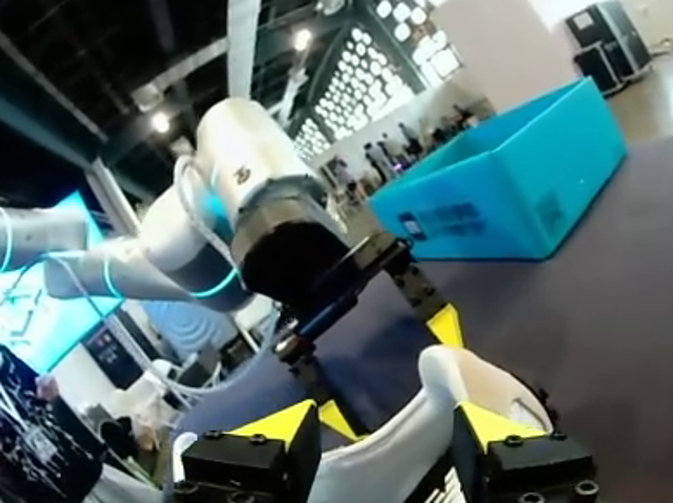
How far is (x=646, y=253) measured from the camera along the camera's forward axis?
0.25m

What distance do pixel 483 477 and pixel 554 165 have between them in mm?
412

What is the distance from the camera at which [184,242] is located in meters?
0.36

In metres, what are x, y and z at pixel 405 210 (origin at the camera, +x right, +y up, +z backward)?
(0.112, 0.068, -0.584)

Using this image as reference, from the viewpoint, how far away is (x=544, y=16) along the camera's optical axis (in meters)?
3.99

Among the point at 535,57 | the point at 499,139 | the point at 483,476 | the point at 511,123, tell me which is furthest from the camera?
the point at 535,57

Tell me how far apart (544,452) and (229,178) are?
1.051 ft

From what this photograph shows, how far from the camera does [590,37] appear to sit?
12.246 ft

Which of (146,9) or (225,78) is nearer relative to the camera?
(146,9)

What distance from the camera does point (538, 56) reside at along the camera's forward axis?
438.8 centimetres

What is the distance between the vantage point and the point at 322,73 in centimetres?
770.6

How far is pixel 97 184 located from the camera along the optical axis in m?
5.79

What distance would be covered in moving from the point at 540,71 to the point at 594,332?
593.1 cm

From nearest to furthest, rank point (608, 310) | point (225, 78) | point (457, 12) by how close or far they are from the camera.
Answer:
1. point (608, 310)
2. point (457, 12)
3. point (225, 78)

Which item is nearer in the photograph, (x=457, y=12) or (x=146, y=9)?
(x=146, y=9)

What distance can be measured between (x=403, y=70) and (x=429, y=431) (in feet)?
24.70

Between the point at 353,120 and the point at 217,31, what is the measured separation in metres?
3.64

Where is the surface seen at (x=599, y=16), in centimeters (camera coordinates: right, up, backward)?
(361.3, 356.1, -342.4)

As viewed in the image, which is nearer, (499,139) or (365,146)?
(499,139)

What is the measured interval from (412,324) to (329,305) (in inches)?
8.52

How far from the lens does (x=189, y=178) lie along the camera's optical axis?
37.1 centimetres

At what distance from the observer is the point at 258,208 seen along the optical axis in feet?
0.78

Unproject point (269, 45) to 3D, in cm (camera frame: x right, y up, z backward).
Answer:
(-146.8, 409.9, -639.7)
